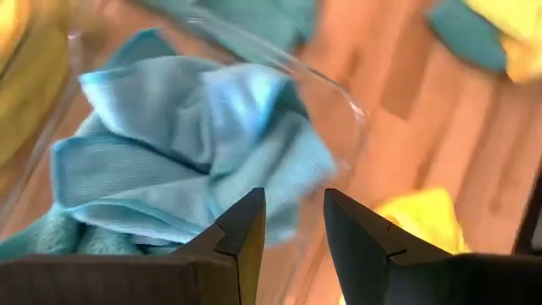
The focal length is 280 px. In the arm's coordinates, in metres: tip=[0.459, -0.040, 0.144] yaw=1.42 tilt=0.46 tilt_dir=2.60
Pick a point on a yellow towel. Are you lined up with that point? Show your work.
Yellow towel: pixel (514, 15)
Where the gripper would land: (274, 194)
Error right in the image ≈ 0.254 m
Error up in the image ≈ 0.169 m
Image right, in the arm's axes = (cos(yaw), sin(yaw)) = (cos(1.42), sin(1.42)) = (0.150, 0.989)
Image up, in the arm's axes = (-sin(yaw), cos(yaw)) = (-0.989, 0.150)
Move = error right × image right + error up × image up = 0.254 × (0.150, 0.989) + 0.169 × (-0.989, 0.150) = (-0.129, 0.277) m
Goal = tip + move = (0.459, -0.040) + (-0.129, 0.277) = (0.330, 0.237) m
Distance to move = √((-0.129)² + 0.277²) = 0.306 m
Lined up (within 0.02 m)? 0.306 ≥ 0.02, so no
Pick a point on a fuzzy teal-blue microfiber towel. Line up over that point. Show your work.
Fuzzy teal-blue microfiber towel: pixel (196, 134)
Where the gripper would land: (274, 194)
Error right in the image ≈ -0.046 m
Error up in the image ≈ 0.037 m
Image right, in the arm's axes = (cos(yaw), sin(yaw)) = (cos(1.42), sin(1.42)) = (0.150, 0.989)
Image up, in the arm's axes = (-sin(yaw), cos(yaw)) = (-0.989, 0.150)
Move = error right × image right + error up × image up = -0.046 × (0.150, 0.989) + 0.037 × (-0.989, 0.150) = (-0.043, -0.040) m
Goal = tip + move = (0.459, -0.040) + (-0.043, -0.040) = (0.416, -0.080) m
Distance to move = √((-0.043)² + (-0.040)²) = 0.059 m
Lined up already (within 0.02 m)? 0.059 ≥ 0.02, so no
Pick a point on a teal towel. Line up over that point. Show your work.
Teal towel: pixel (467, 33)
Where the gripper would land: (274, 194)
Error right in the image ≈ 0.223 m
Error up in the image ≈ 0.160 m
Image right, in the arm's axes = (cos(yaw), sin(yaw)) = (cos(1.42), sin(1.42)) = (0.150, 0.989)
Image up, in the arm's axes = (-sin(yaw), cos(yaw)) = (-0.989, 0.150)
Move = error right × image right + error up × image up = 0.223 × (0.150, 0.989) + 0.160 × (-0.989, 0.150) = (-0.125, 0.245) m
Goal = tip + move = (0.459, -0.040) + (-0.125, 0.245) = (0.334, 0.205) m
Distance to move = √((-0.125)² + 0.245²) = 0.275 m
Lined up already (within 0.02 m)? 0.275 ≥ 0.02, so no
